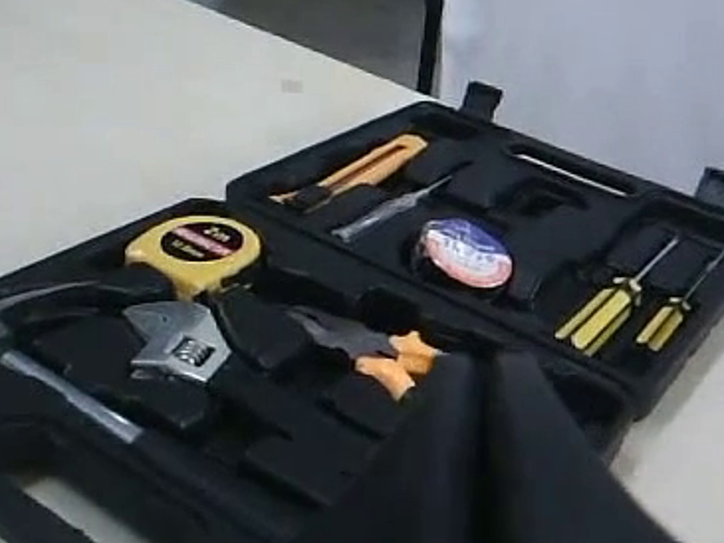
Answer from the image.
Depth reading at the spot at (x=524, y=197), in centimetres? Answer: 60.6 cm
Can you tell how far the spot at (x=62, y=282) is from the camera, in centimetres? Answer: 47.8 cm
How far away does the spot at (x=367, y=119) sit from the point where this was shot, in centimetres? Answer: 72.7 cm
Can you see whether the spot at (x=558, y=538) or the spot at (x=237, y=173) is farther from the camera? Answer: the spot at (x=237, y=173)
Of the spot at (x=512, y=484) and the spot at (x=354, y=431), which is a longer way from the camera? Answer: the spot at (x=354, y=431)
